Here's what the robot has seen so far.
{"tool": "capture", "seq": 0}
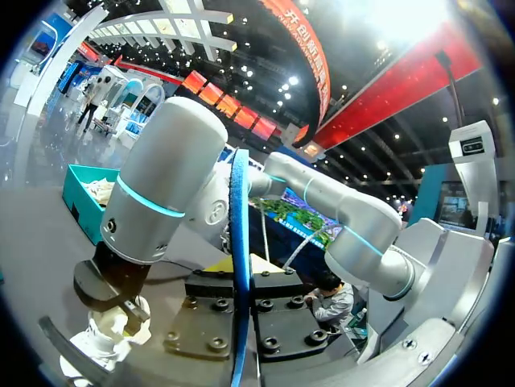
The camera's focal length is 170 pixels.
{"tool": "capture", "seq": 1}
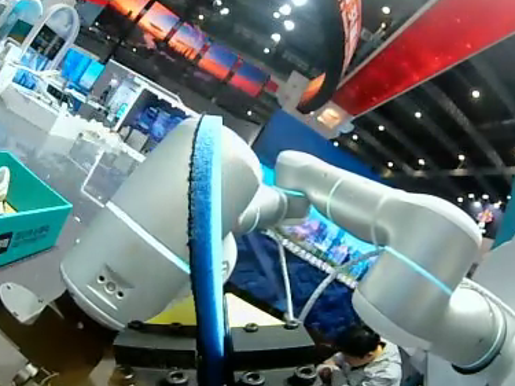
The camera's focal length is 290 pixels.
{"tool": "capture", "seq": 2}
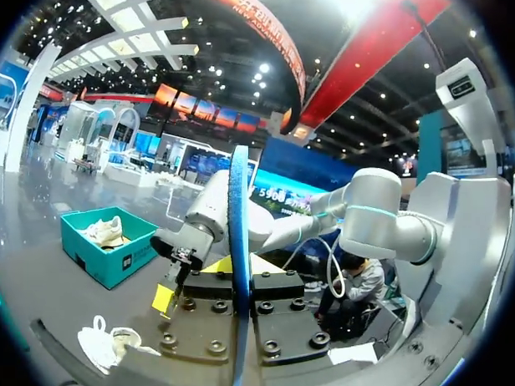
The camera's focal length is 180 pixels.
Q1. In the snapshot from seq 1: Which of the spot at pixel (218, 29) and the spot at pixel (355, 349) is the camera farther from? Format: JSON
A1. {"estimate": "spot at pixel (218, 29)"}

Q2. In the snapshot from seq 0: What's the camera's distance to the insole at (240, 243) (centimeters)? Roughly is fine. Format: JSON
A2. {"estimate_cm": 9}

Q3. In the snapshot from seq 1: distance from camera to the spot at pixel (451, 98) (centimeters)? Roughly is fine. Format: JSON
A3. {"estimate_cm": 464}

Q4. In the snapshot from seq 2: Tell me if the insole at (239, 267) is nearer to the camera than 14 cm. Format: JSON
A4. {"estimate": true}

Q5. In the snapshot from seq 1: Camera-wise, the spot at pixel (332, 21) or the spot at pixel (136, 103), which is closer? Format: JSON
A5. {"estimate": "spot at pixel (332, 21)"}

